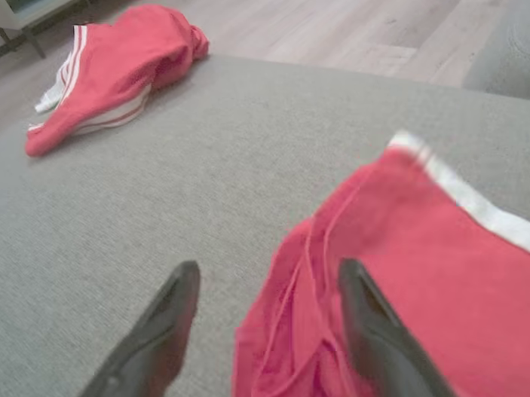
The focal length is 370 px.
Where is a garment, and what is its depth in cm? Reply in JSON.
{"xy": [133, 55], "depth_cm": 35.3}
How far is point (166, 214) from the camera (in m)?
0.253
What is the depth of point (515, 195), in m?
0.201
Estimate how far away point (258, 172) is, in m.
0.259
